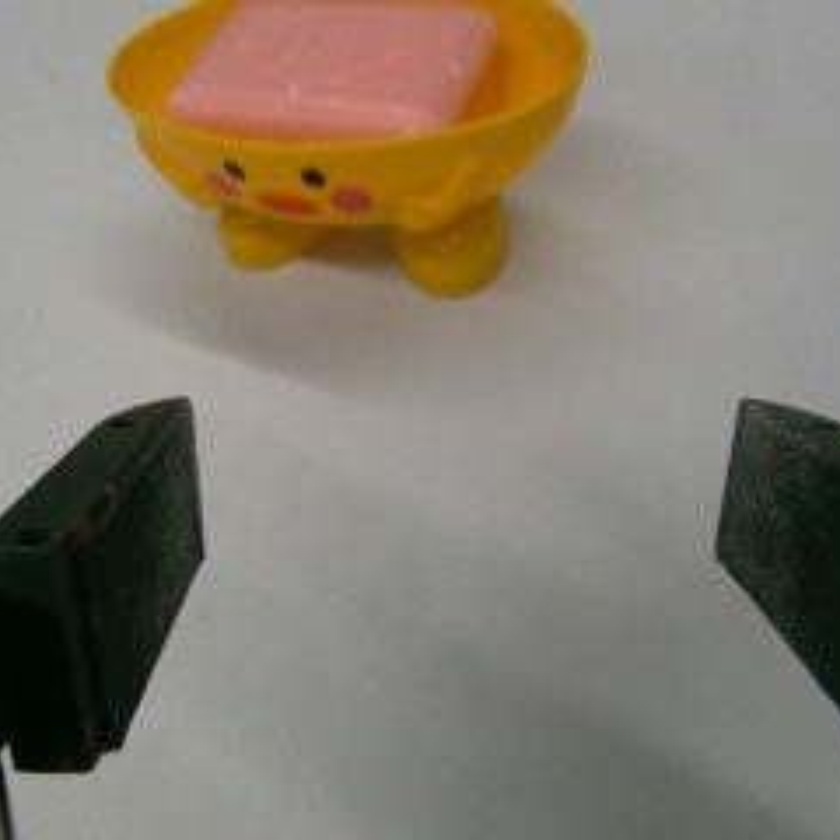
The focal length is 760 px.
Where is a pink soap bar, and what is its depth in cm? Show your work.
Pixel: (313, 71)
Opposite edges: (194, 67), (481, 74)
Apparent size = sqrt((481 - 194)^2 + (74 - 67)^2) = 287 px
Physical size: about 7.3 cm
Depth = focal length * physical size / apparent size = 760 * 7.3 / 287 = 19.3 cm
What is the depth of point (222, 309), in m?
0.224
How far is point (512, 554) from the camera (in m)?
0.166
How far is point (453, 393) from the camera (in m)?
0.192
